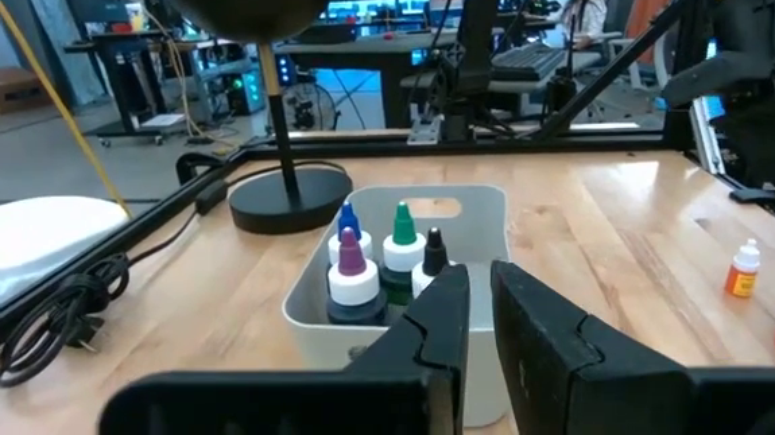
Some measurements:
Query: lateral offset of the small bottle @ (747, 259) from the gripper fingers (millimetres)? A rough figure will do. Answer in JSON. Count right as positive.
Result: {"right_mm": 245}
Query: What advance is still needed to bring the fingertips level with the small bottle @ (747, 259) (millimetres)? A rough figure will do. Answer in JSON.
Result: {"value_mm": 220}
